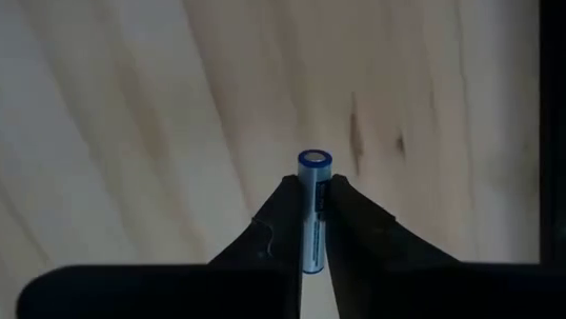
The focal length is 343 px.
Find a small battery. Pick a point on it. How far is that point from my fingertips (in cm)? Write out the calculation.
Where the fingertips would meet: pixel (309, 190), depth ~ 10.9 cm
Small battery: pixel (313, 177), depth ~ 9.4 cm
Forward = object depth - fingertip depth = 9.4 - 10.9 = -1.5 cm
Right of the fingertips ~ -0.1 cm
Down from the fingertips ~ -0.6 cm
Total distance = sqrt(forward**2 + right**2 + down**2) = sqrt((-1.5)**2 + (-0.1)**2 + (-0.6)**2) = 1.6 cm
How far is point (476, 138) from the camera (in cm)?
14.8
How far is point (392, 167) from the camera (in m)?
0.147
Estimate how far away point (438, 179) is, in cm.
15.2
